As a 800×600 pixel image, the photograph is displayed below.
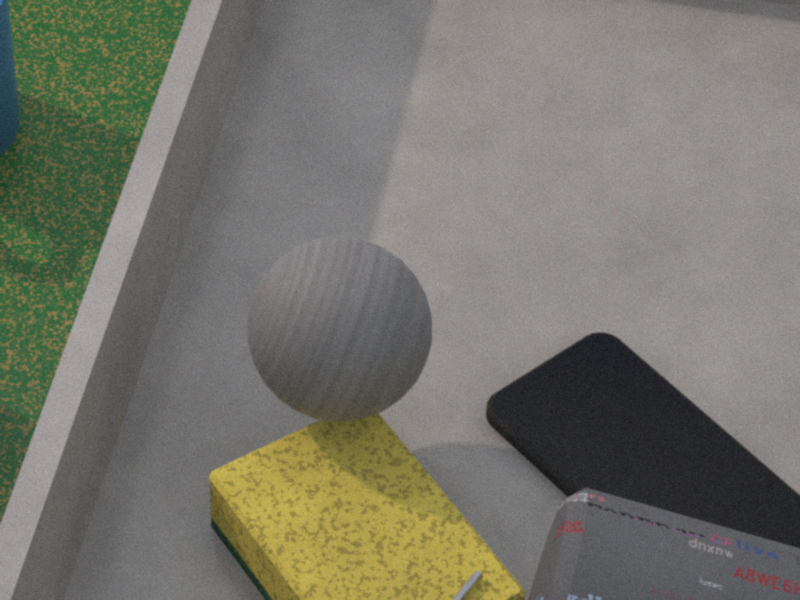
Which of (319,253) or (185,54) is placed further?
(185,54)

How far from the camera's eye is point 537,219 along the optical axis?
3.803ft

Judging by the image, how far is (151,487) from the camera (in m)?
1.050

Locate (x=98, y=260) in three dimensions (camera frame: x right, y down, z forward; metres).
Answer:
(-0.120, -0.016, 1.035)

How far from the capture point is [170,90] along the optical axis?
3.620 feet

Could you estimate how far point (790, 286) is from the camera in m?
1.136

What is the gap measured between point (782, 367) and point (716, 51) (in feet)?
0.654

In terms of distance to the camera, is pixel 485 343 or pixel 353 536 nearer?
pixel 353 536

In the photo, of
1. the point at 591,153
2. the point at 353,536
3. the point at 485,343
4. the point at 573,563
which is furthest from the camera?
the point at 591,153

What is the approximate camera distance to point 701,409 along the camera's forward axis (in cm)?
108.7

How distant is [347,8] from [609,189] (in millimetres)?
169

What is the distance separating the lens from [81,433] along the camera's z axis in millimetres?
996

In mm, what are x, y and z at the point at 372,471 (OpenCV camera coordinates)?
(-11, 67, 1016)

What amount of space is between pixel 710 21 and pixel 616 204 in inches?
5.35

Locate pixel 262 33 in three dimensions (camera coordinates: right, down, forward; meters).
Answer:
(-0.065, -0.127, 1.237)

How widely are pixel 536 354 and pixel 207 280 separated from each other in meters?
0.147

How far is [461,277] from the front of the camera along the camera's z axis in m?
1.134

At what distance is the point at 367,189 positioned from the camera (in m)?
1.169

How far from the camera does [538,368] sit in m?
1.089

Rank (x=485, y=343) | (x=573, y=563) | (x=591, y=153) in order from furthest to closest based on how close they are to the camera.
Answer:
(x=591, y=153) → (x=485, y=343) → (x=573, y=563)

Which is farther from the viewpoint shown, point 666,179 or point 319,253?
point 666,179

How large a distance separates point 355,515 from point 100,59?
32.3 cm

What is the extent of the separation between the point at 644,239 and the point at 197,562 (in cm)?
26.2
